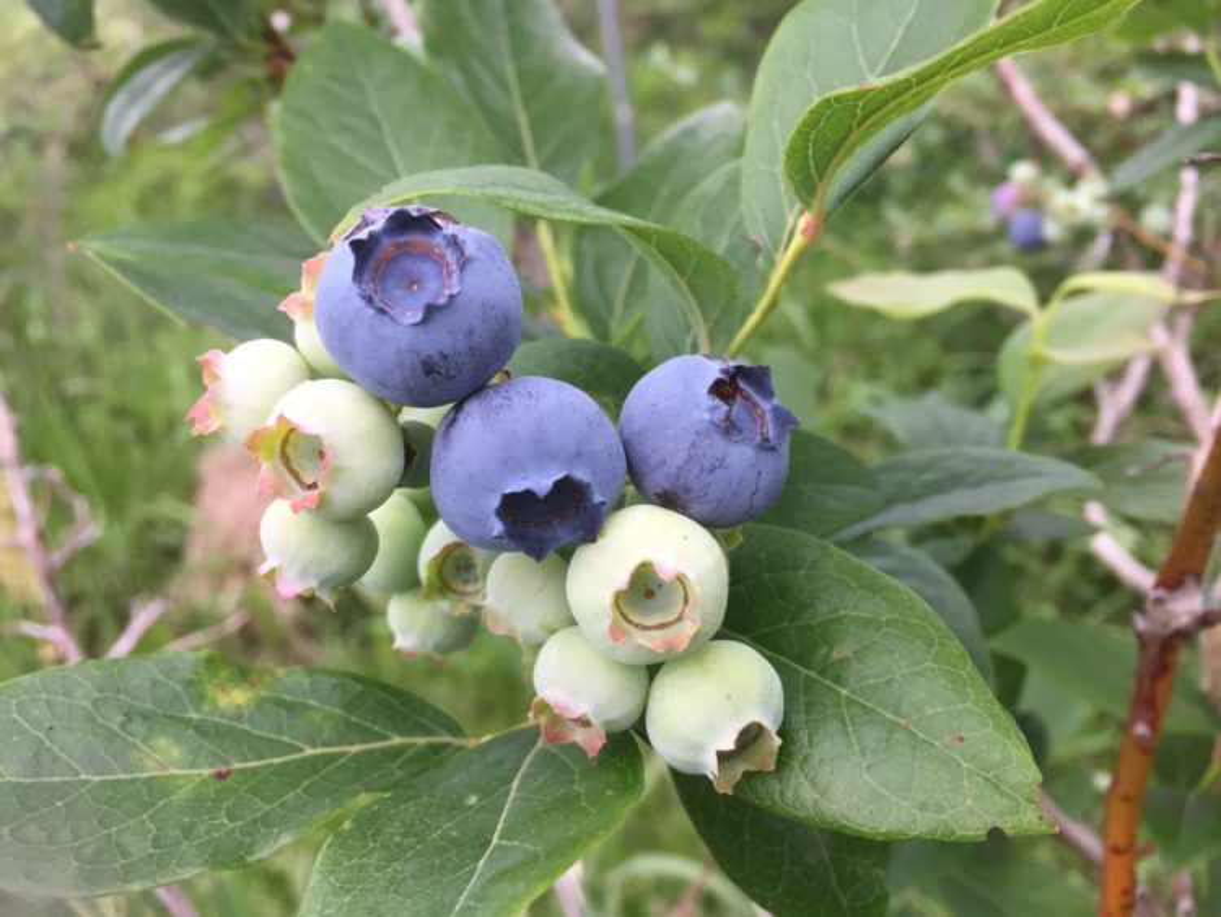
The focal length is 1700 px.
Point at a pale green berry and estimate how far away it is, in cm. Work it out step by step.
Pixel: (329, 450)
Opposite edges: (251, 434), (402, 465)
Size in pixels = √((402 − 251)² + (465 − 434)²) = 154 px
Real size ≈ 1.2 cm
Distance from the camera = focal length × real size ÷ size in pixels = 1700 × 1.2 ÷ 154 = 13.2 cm
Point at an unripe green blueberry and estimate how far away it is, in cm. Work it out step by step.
Pixel: (648, 585)
Opposite edges: (577, 618), (723, 552)
Size in pixels = √((723 − 577)² + (618 − 552)²) = 160 px
Real size ≈ 1.2 cm
Distance from the camera = focal length × real size ÷ size in pixels = 1700 × 1.2 ÷ 160 = 12.8 cm
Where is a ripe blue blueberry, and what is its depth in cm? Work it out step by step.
Pixel: (419, 305)
Opposite edges: (326, 263), (513, 349)
Size in pixels = √((513 − 326)² + (349 − 263)²) = 206 px
Real size ≈ 1.5 cm
Distance from the camera = focal length × real size ÷ size in pixels = 1700 × 1.5 ÷ 206 = 12.4 cm
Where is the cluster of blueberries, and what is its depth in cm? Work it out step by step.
Pixel: (512, 489)
Opposite edges: (282, 308), (780, 689)
Size in pixels = √((780 − 282)² + (689 − 308)²) = 627 px
Real size ≈ 4.7 cm
Distance from the camera = focal length × real size ÷ size in pixels = 1700 × 4.7 ÷ 627 = 12.7 cm
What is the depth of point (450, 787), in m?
0.146
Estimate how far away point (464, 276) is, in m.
0.125
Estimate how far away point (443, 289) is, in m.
0.125
